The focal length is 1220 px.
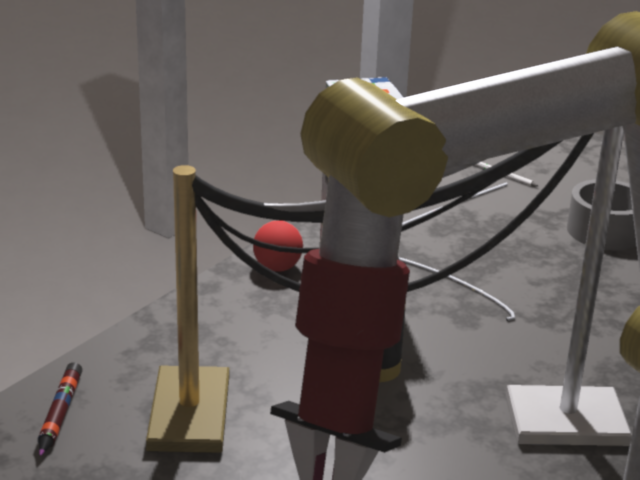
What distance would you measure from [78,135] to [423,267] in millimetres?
2627

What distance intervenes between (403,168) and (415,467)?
0.444 metres

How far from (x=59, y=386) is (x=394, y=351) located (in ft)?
1.053

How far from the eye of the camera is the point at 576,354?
3.623 feet

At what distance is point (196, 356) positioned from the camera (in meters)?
1.103

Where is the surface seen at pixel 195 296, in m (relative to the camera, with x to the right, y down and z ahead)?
(-0.109, 0.050, 1.073)

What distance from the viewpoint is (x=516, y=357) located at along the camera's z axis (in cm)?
124.1

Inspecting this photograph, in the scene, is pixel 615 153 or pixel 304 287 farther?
pixel 615 153

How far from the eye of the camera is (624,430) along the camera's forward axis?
1117 millimetres

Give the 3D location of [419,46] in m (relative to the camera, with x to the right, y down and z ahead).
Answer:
(0.380, -0.739, 4.656)

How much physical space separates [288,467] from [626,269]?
20.85 inches

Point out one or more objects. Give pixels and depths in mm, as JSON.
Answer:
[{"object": "marker", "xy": [59, 407], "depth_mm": 1118}]

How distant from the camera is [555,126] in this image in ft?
2.402

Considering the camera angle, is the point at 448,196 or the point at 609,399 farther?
the point at 609,399

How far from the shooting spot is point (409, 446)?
3.641 feet

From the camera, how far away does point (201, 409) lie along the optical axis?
1123mm

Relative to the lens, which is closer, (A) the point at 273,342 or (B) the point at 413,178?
(B) the point at 413,178

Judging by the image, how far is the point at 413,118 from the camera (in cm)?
70.2
